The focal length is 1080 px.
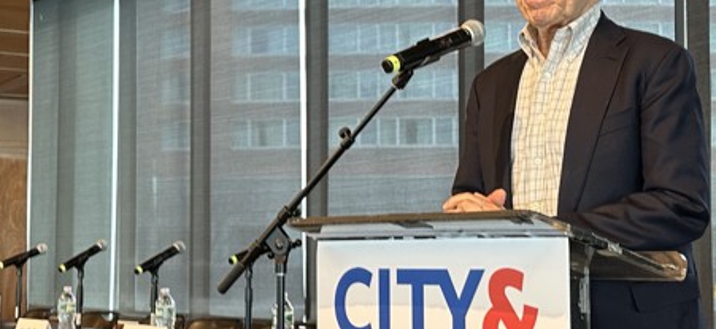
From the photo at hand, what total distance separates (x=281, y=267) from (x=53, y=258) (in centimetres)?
446

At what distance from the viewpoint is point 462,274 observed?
146 centimetres

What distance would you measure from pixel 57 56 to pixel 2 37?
450 mm

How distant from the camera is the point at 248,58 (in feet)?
19.0

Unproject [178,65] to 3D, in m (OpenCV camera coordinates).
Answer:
(-1.02, -0.56, 6.21)

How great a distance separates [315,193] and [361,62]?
2.21 feet

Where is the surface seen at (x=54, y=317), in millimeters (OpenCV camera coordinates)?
(-1624, 817, 5805)

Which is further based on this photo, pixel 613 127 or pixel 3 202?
pixel 3 202

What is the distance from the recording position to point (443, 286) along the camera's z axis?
1474mm

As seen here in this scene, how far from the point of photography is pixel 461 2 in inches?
185

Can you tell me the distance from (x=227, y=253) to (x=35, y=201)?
1.30 m

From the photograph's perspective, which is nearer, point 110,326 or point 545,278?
point 545,278

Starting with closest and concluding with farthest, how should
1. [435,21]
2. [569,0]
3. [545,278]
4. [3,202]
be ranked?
[545,278] < [569,0] < [435,21] < [3,202]

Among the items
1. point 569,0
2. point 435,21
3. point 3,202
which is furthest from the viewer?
point 3,202

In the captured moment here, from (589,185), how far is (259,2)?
4.34 metres

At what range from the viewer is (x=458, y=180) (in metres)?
1.86

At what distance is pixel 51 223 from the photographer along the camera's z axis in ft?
21.1

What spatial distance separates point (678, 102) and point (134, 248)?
515cm

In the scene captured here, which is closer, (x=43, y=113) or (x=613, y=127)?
(x=613, y=127)

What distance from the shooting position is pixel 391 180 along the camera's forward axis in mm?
4986

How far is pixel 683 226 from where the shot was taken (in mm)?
1492

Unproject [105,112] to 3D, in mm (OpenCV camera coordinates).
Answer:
(-1539, -319, 6642)

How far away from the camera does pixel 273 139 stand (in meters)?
5.62
